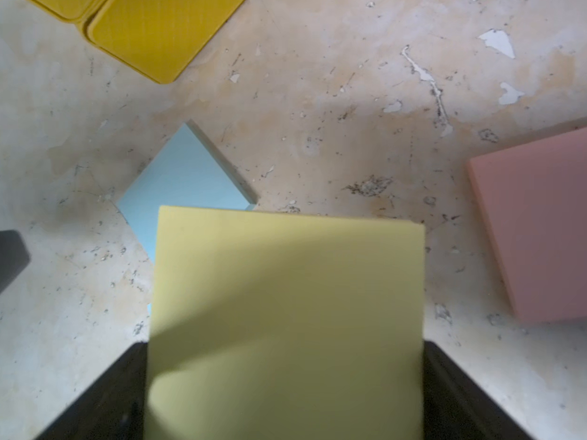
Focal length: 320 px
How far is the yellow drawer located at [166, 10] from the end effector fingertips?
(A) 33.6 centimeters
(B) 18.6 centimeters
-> (B)
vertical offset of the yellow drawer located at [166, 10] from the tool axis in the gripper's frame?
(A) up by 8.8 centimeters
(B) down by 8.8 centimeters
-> (A)
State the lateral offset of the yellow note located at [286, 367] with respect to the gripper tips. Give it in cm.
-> right by 0.3 centimeters
